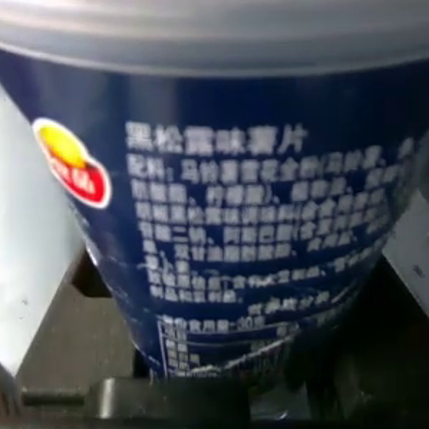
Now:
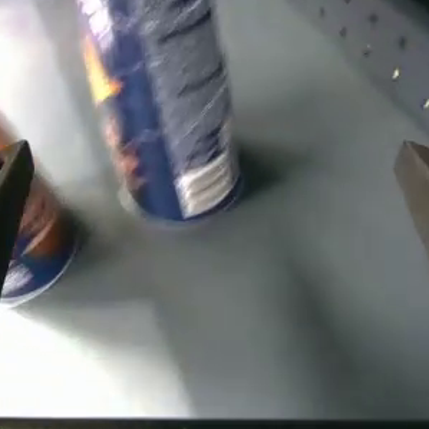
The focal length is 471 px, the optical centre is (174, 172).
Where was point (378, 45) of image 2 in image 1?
[426, 282]
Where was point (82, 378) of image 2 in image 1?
out of view
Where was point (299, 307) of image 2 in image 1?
out of view
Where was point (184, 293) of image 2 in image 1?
out of view
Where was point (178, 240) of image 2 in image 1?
out of view
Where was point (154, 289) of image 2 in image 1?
out of view
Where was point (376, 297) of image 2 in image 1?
out of view
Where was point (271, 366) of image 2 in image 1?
out of view
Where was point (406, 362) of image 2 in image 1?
out of view
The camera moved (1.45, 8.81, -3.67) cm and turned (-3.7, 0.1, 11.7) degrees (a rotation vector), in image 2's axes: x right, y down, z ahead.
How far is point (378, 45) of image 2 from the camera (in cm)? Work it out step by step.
Match in image 1: (426, 282)
Lens distortion: small
Without the rotation = (426, 282) rotated by (3.7, -0.1, -11.7) degrees = (436, 198)
Shift in y = 198 − 45 = 153 px
Pixels from centre = 198 − 172 = 26 px
Depth = (focal length × move down − pixels from centre × move ahead) ÷ shift = (471 × 8.81 − 26 × (-3.67)) ÷ 153 = (4149.51 − (-95.42)) ÷ 153 = 4244.93 ÷ 153 = 27.7 cm
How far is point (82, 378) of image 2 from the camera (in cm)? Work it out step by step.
Match in image 1: out of view, so can't triangulate
Depth ≈ 21.5 cm
